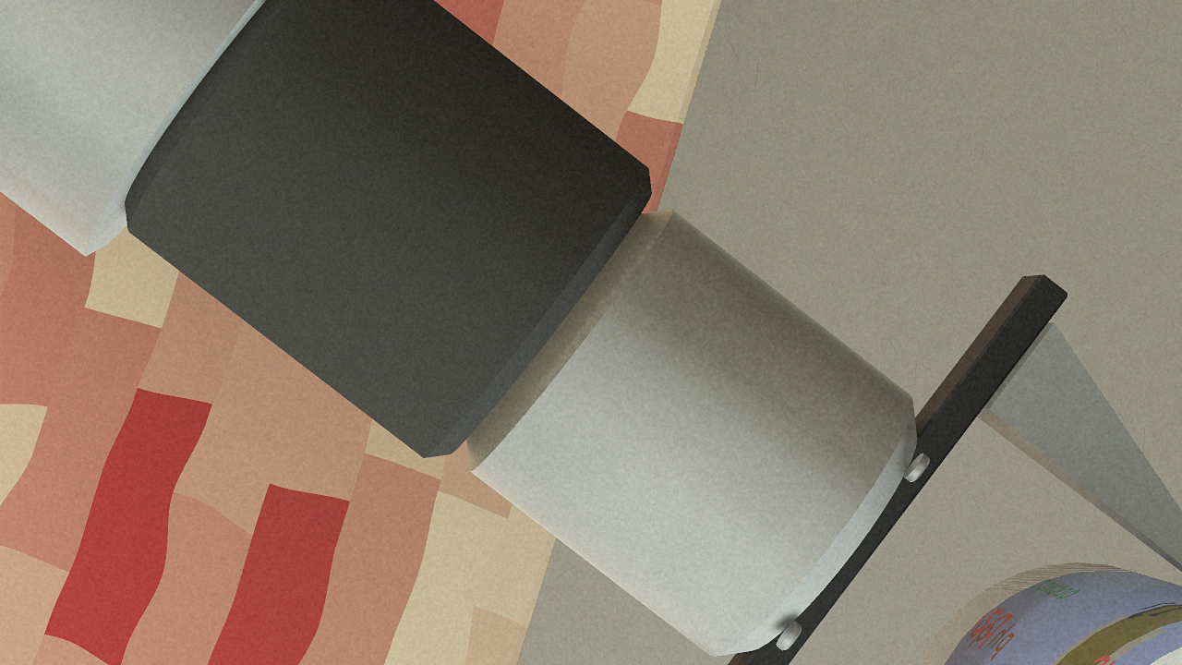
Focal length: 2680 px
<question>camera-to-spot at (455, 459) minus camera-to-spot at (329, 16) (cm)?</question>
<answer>37.0 cm</answer>
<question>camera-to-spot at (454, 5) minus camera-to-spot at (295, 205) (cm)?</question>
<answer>38.2 cm</answer>
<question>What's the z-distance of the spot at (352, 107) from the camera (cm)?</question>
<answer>41.3 cm</answer>
